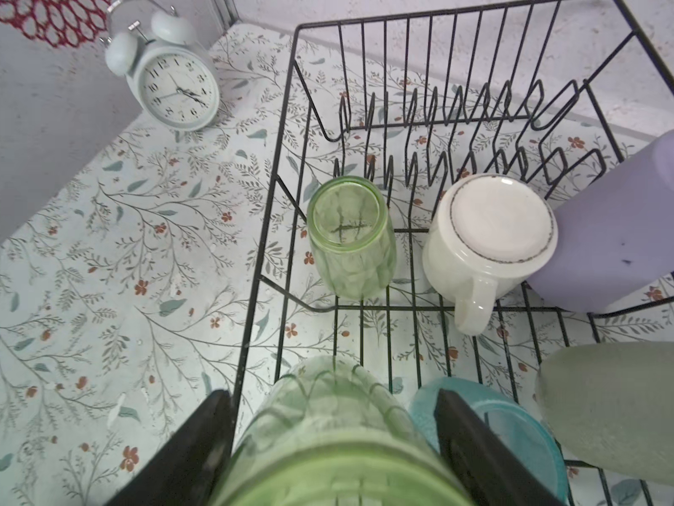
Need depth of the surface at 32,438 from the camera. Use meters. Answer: Looking through the camera, the surface at 32,438 is about 0.287 meters away.
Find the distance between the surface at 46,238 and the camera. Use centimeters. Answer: The surface at 46,238 is at a depth of 38.4 centimeters.
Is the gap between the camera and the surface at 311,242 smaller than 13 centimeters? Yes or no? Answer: no
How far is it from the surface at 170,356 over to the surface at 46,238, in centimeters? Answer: The direct distance between the surface at 170,356 and the surface at 46,238 works out to 26.4 centimeters.
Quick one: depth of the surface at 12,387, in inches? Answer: The depth of the surface at 12,387 is 12.1 inches.
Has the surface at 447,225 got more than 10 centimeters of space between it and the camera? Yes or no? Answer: yes
